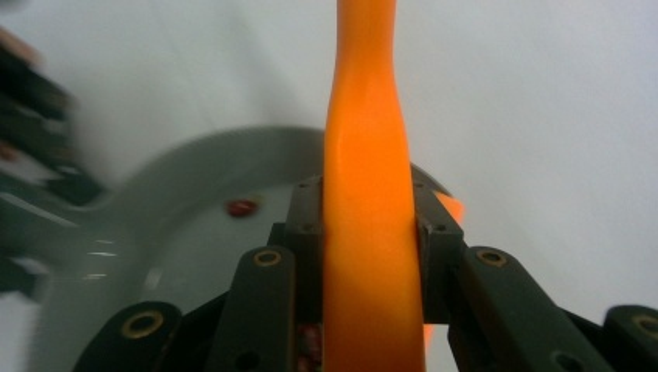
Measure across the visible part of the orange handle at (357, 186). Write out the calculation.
Real size ≈ 2.2 cm
Edges: (325, 186), (410, 186)
Apparent size = 410 − 325 = 85 px
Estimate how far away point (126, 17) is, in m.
0.238
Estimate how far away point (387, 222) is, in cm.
8.2
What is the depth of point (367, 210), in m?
0.083
